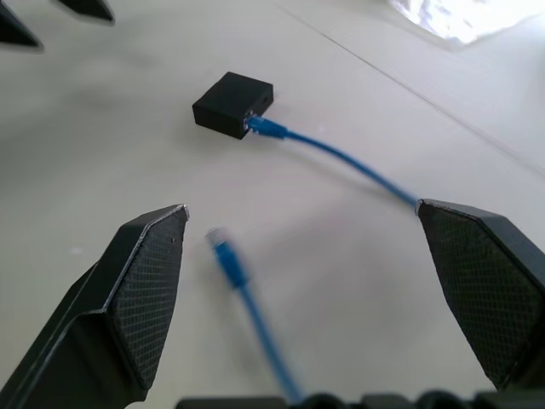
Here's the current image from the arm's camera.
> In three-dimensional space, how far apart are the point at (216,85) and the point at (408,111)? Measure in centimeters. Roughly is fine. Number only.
15
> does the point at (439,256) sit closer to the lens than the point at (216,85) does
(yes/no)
Yes
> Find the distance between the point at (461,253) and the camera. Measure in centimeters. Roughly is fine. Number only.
8
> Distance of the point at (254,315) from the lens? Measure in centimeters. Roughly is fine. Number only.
16
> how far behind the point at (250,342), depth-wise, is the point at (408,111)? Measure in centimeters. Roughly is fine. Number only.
12
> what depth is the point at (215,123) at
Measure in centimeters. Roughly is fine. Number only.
25
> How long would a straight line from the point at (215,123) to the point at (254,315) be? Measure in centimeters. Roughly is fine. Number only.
15
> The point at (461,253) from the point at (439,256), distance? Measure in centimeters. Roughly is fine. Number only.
1
